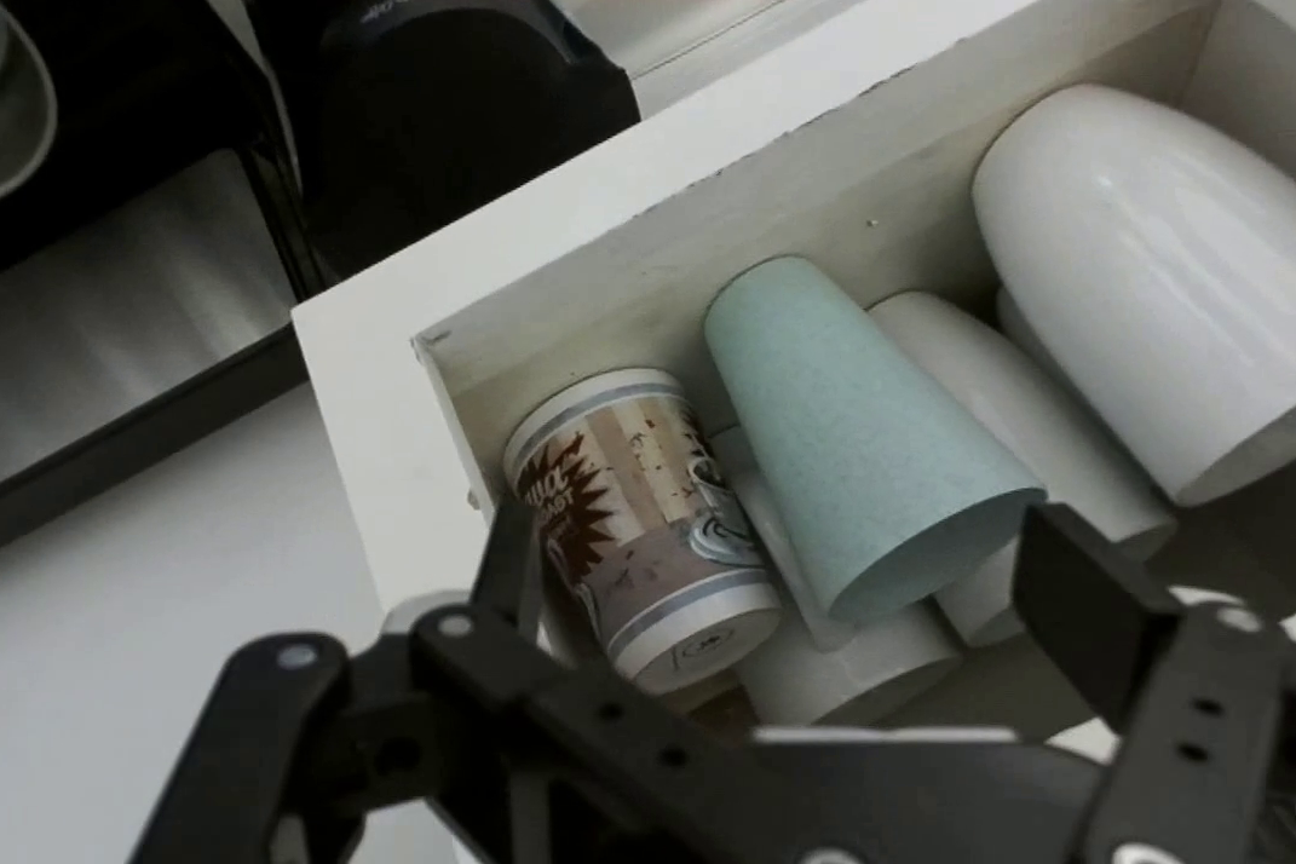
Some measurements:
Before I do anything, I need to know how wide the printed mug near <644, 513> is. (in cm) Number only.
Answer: 7.5
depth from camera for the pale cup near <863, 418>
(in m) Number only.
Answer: 0.303
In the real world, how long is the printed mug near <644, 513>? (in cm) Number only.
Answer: 13.2
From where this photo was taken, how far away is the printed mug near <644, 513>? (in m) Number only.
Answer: 0.338
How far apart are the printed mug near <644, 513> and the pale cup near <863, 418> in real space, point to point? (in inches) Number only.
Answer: 3.5
